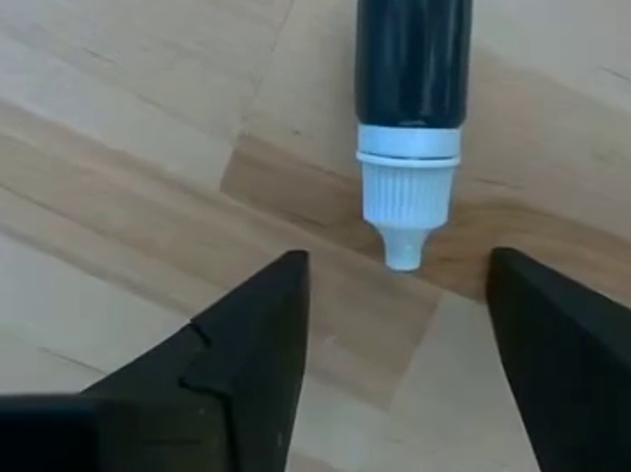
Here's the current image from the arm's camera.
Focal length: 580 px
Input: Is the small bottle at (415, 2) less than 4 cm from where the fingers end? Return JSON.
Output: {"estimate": false}
